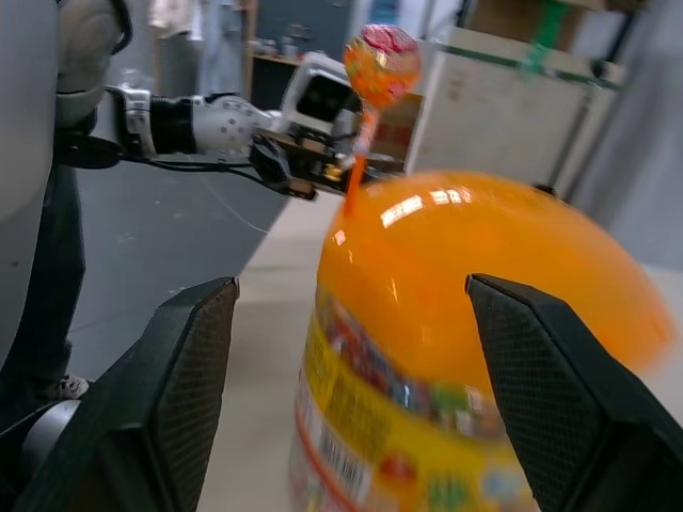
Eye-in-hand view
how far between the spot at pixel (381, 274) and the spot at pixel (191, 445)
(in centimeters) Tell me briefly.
The distance from the spot at pixel (381, 274) to the spot at pixel (191, 445) is 9.5 centimetres.
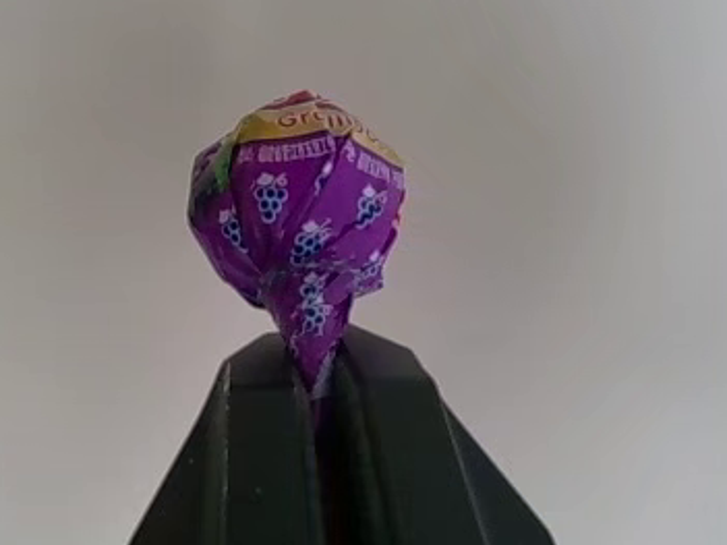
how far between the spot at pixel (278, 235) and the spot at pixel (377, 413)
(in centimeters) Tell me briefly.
The distance from the spot at pixel (278, 235) to the spot at pixel (377, 413) is 2.3 centimetres.
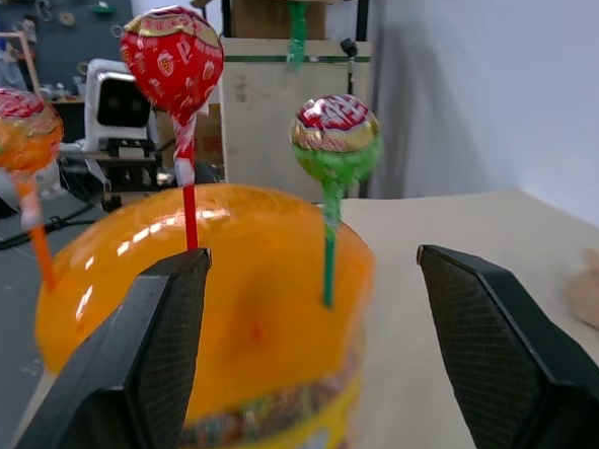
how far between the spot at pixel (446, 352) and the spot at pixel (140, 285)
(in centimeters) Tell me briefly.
The distance from the spot at pixel (446, 352) to the spot at pixel (140, 285) is 6.7 centimetres.
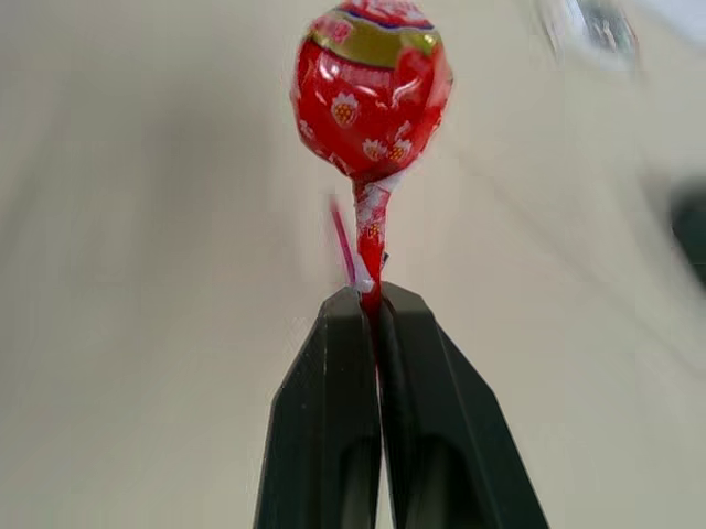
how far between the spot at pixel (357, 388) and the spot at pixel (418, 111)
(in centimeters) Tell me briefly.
The distance from the spot at pixel (357, 388) to the spot at pixel (418, 111) is 4.8 centimetres.
